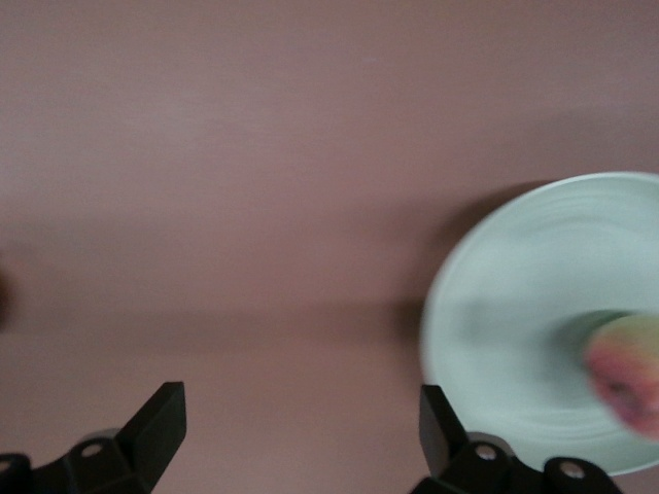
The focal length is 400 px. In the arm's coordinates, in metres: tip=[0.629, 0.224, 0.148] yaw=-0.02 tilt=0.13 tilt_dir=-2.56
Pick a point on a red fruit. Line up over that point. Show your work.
Red fruit: pixel (621, 355)
Going straight down, the gripper lands at: (336, 289)
Gap right in the image ≈ 0.189 m
Gap up in the image ≈ -0.030 m
Image right, in the arm's axes = (cos(yaw), sin(yaw)) = (cos(-0.02), sin(-0.02)) = (1.000, -0.020)
Image up, in the arm's axes = (-sin(yaw), cos(yaw)) = (0.020, 1.000)
Move = gap right × image right + gap up × image up = 0.189 × (1.000, -0.020) + (-0.030) × (0.020, 1.000) = (0.188, -0.034) m
Target = tip + move = (0.629, 0.224) + (0.188, -0.034) = (0.817, 0.190) m
Length of the move = √(0.188² + (-0.034)²) = 0.191 m
Lined up before moving (within 0.02 m)? 0.191 ≥ 0.02, so no
